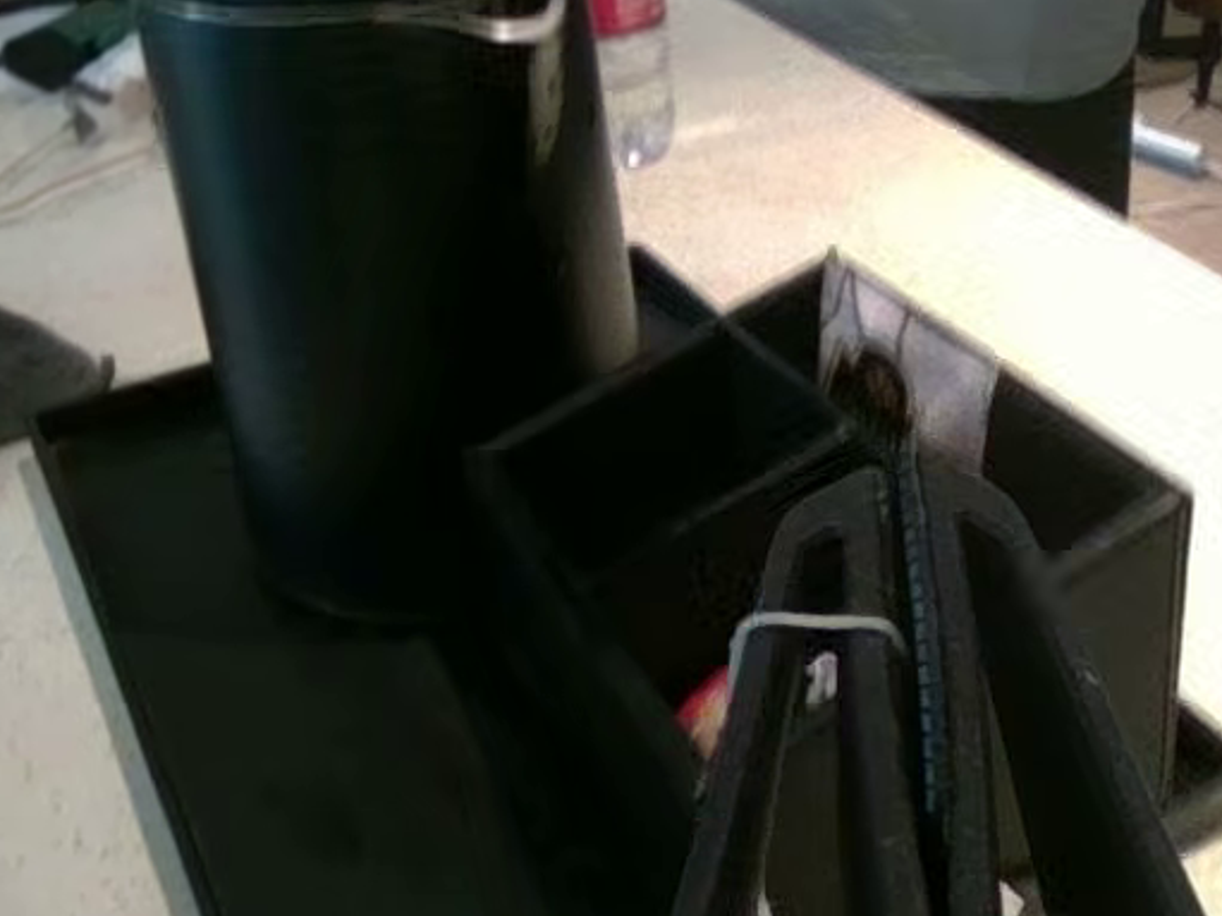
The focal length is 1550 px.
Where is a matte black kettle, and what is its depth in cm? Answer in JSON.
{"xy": [367, 34], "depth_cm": 36.3}
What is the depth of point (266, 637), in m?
0.464
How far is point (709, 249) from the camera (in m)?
0.670
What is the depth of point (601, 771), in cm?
36.7
